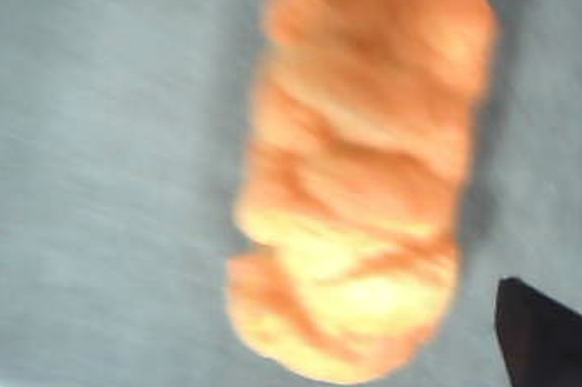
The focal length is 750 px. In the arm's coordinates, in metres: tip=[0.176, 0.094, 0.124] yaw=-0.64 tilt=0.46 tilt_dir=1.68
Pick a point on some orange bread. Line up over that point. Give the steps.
Orange bread: pixel (362, 169)
Going straight down, the gripper lands at: (311, 233)
Gap right in the picture ≈ 0.012 m
Gap up in the picture ≈ 0.017 m
Picture right, in the arm's axes = (cos(yaw), sin(yaw)) = (cos(-0.64), sin(-0.64)) = (0.802, -0.597)
Picture up, in the arm's axes = (-sin(yaw), cos(yaw)) = (0.597, 0.802)
Move = gap right * picture right + gap up * picture up = 0.012 * (0.802, -0.597) + 0.017 * (0.597, 0.802) = (0.020, 0.006) m
New position = tip + move = (0.176, 0.094) + (0.020, 0.006) = (0.196, 0.100) m
Distance to move = sqrt(0.020^2 + 0.006^2) = 0.021 m
Lined up to begin with (within 0.02 m)? 0.021 >= 0.02, so no
